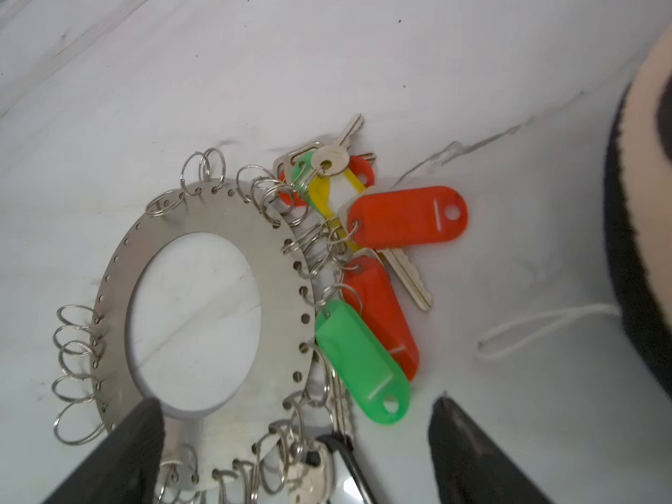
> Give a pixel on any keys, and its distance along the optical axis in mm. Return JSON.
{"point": [405, 217], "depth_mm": 152}
